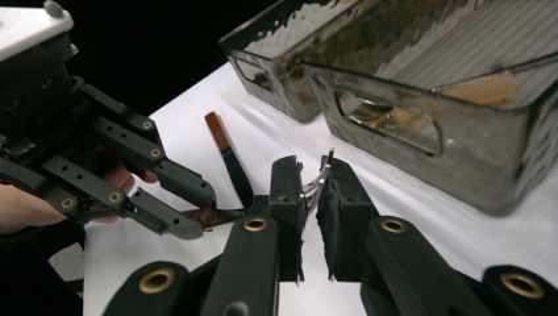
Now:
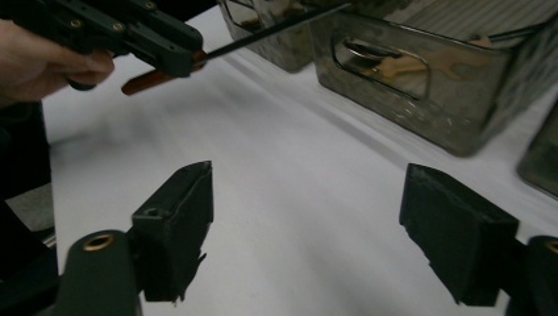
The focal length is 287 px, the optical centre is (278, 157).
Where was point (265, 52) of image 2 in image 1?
[276, 104]
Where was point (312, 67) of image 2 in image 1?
[322, 118]
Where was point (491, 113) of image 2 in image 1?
[521, 169]
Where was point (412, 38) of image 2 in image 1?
[415, 96]
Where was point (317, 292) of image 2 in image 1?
out of view
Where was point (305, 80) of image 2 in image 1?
[318, 131]
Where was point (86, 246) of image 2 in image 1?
on the gripper
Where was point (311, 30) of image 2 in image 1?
[314, 86]
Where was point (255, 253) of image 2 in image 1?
out of view
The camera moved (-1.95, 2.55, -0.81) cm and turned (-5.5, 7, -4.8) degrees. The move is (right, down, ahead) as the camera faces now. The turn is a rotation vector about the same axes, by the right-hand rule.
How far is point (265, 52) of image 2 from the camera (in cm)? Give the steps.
In image 1: (276, 104)
Lens distortion: small
With the camera's turn undone = (276, 104) rotated by (5.5, -7, 4.8) degrees = (246, 73)
Parallax in y = 73 - 52 = 21 px
Pixels from centre = 73 - 157 = -84 px
Depth = (focal length · move down - pixels from centre · move ahead) / parallax = (287 · 2.55 - (-84) · (-0.81)) / 21 = (731.85 - 68.04) / 21 = 663.81 / 21 = 31.6 cm
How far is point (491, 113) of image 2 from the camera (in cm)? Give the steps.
In image 1: (521, 169)
Lens distortion: small
With the camera's turn undone = (521, 169) rotated by (5.5, -7, 4.8) degrees = (465, 159)
Parallax in y = 159 - 113 = 46 px
Pixels from centre = 159 - 157 = 2 px
Depth = (focal length · move down - pixels from centre · move ahead) / parallax = (287 · 2.55 - 2 · (-0.81)) / 46 = (731.85 - (-1.62)) / 46 = 733.47 / 46 = 15.9 cm
